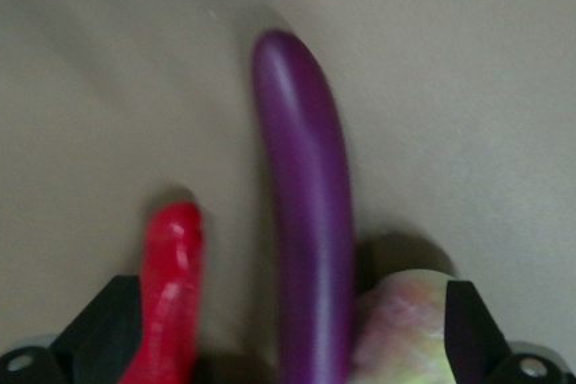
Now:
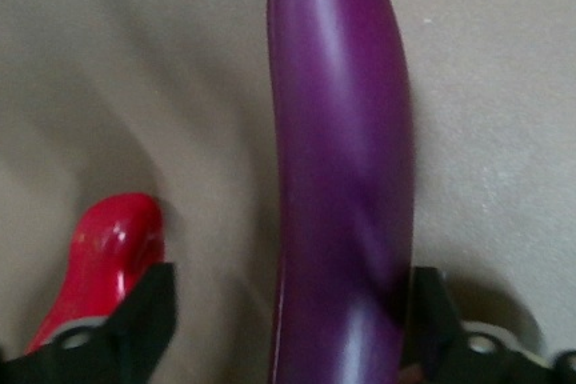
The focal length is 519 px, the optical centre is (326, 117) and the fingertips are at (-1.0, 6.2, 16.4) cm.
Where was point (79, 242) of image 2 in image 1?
[152, 235]
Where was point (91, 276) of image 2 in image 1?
[162, 256]
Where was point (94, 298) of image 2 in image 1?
[165, 268]
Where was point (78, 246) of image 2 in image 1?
[151, 238]
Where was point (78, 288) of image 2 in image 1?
[154, 264]
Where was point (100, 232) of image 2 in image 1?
[164, 228]
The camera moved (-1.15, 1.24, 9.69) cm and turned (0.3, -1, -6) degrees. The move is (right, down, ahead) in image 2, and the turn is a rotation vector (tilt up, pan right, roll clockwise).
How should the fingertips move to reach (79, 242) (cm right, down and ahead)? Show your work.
Match in image 1: (152, 235)
Lens distortion: small
With the camera's turn undone = (152, 235) rotated by (-0.3, 1, 6) degrees = (150, 219)
Shift in x = 150 − 79 = 71 px
Pixels from centre = 150 − 326 = -176 px
Depth = (focal length × move right − pixels from centre × move ahead) / shift = (519 × (-1.15) − (-176) × 9.69) / 71 = (-596.85 − (-1705.44)) / 71 = 1108.59 / 71 = 15.6 cm
Right of the camera = (x − centre x) × depth / focal length = (79 − 326) × 15.6 / 519 = -7.4 cm
Down from the camera = (y − centre y) × depth / focal length = (242 − 117) × 15.6 / 519 = 3.8 cm
Offset = (right, down, depth) − fingertips = (-7.4, 3.8, 15.6) − (-1.0, 6.2, 16.4) = (-6.4, -2.4, -0.8) cm
Would the fingertips close on that exact spot? no
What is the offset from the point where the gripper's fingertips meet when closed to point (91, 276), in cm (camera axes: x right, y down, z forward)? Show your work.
Match in image 1: (162, 256)
Lens distortion: small
With the camera's turn undone = (162, 256) rotated by (-0.3, 1, 6) degrees = (158, 241)
Shift in x = 158 − 91 = 67 px
Pixels from centre = 158 − 326 = -168 px
Depth = (focal length × move right − pixels from centre × move ahead) / shift = (519 × (-1.15) − (-168) × 9.69) / 67 = (-596.85 − (-1627.92)) / 67 = 1031.07 / 67 = 15.4 cm
Right of the camera ≈ -7.1 cm
Down from the camera ≈ 4.8 cm
Offset = (right, down, depth) − fingertips = (-7.1, 4.8, 15.4) − (-1.0, 6.2, 16.4) = (-6.1, -1.4, -1.0) cm
Would the fingertips close on that exact spot? no
